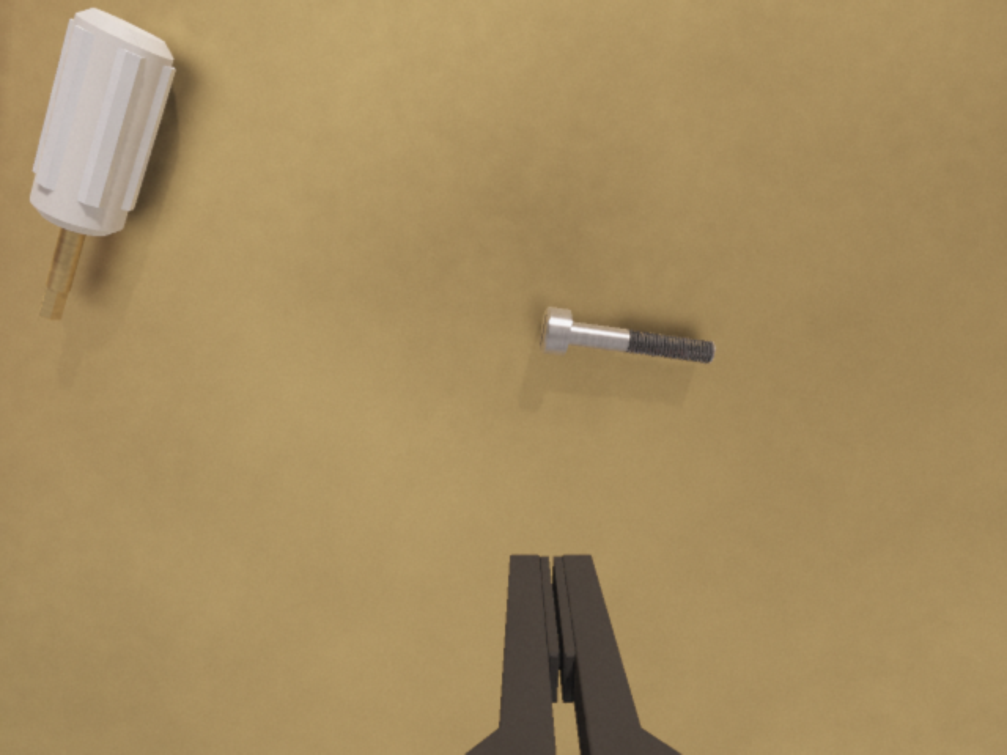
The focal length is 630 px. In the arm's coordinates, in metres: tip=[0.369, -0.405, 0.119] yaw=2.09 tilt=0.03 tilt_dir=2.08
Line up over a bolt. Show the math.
Bolt: at (617, 340)
Spot straight below the gripper: (524, 412)
Error right in the image ≈ 0.029 m
Error up in the image ≈ 0.030 m
Image right, in the arm's axes = (cos(yaw), sin(yaw)) = (cos(2.09), sin(2.09)) = (-0.496, 0.868)
Image up, in the arm's axes = (-sin(yaw), cos(yaw)) = (-0.868, -0.496)
Move = error right · image right + error up · image up = 0.029 · (-0.496, 0.868) + 0.030 · (-0.868, -0.496) = (-0.040, 0.010) m
Goal = tip + move = (0.369, -0.405) + (-0.040, 0.010) = (0.329, -0.395) m
Distance to move = √((-0.040)² + 0.010²) = 0.041 m
Lined up already (within 0.02 m)? 0.041 ≥ 0.02, so no
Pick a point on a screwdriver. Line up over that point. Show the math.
Screwdriver: at (96, 137)
Spot straight below the gripper: (524, 412)
Error right in the image ≈ -0.117 m
Error up in the image ≈ 0.090 m
Image right, in the arm's axes = (cos(yaw), sin(yaw)) = (cos(2.09), sin(2.09)) = (-0.496, 0.868)
Image up, in the arm's axes = (-sin(yaw), cos(yaw)) = (-0.868, -0.496)
Move = error right · image right + error up · image up = -0.117 · (-0.496, 0.868) + 0.090 · (-0.868, -0.496) = (-0.020, -0.146) m
Goal = tip + move = (0.369, -0.405) + (-0.020, -0.146) = (0.349, -0.551) m
Distance to move = √((-0.020)² + (-0.146)²) = 0.147 m
Lined up already (within 0.02 m)? 0.147 ≥ 0.02, so no
